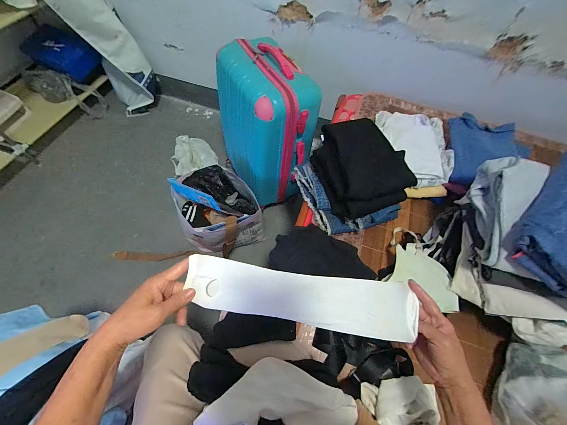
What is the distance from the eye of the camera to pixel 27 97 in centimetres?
129.9

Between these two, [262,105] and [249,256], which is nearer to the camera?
[262,105]

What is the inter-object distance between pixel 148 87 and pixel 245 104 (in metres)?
0.932

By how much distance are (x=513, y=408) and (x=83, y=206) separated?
1.647 m

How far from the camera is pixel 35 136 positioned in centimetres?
127.8

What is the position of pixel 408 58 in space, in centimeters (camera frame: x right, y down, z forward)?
(52.5, -64.8, 103.5)

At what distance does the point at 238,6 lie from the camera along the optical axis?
1.068 meters

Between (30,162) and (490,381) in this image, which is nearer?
(490,381)

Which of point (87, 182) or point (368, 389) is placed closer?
point (368, 389)

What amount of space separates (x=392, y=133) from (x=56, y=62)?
1.713 m

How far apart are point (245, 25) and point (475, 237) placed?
4.031 ft

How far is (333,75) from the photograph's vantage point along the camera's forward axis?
44.80 inches

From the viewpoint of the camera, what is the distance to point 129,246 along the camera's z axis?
3.759 ft

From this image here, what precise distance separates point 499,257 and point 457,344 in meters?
0.230

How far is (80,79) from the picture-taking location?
4.481 feet

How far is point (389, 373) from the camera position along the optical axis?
1.773 ft

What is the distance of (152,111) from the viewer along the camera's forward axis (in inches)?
59.84

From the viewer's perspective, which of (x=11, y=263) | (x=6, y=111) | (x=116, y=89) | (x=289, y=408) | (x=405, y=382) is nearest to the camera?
(x=289, y=408)

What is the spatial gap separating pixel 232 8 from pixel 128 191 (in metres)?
0.997

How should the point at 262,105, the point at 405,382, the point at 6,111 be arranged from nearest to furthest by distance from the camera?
the point at 405,382 → the point at 262,105 → the point at 6,111

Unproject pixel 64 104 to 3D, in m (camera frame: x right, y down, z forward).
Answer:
(-1.199, -0.594, 1.343)

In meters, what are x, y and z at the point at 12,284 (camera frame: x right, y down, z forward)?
(-1.112, 0.295, 1.008)

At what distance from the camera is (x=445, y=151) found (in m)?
0.765
